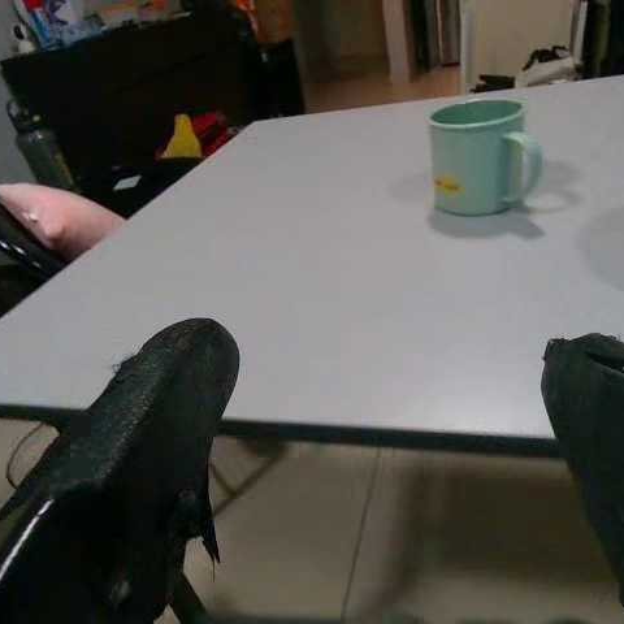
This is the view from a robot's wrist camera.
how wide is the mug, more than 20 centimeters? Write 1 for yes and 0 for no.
0

